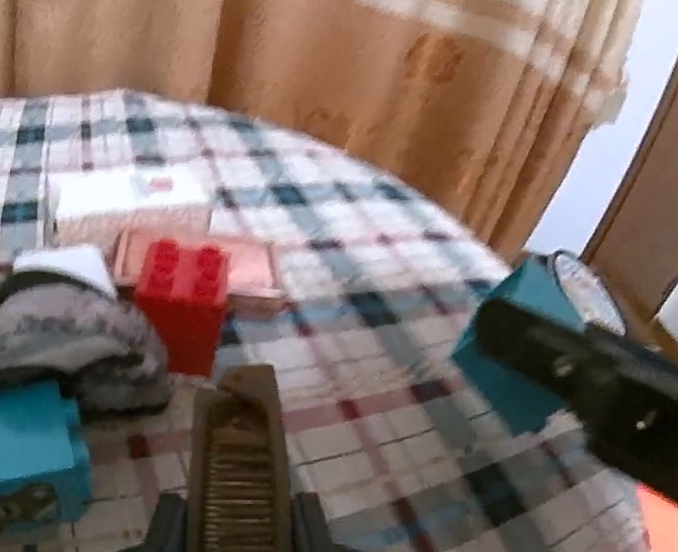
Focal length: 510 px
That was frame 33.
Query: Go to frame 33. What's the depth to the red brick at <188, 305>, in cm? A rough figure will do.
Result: ~16 cm.
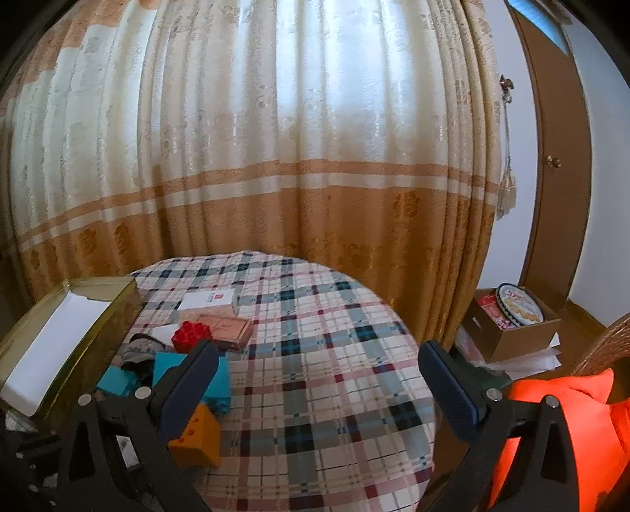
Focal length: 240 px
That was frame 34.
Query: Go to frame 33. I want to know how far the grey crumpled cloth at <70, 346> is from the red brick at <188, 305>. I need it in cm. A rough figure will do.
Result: ~5 cm.
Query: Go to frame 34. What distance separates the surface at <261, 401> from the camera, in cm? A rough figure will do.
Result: ~18 cm.
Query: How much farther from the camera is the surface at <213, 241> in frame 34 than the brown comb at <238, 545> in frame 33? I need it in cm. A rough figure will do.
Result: 41 cm.
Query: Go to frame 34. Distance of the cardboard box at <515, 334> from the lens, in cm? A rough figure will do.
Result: ~56 cm.
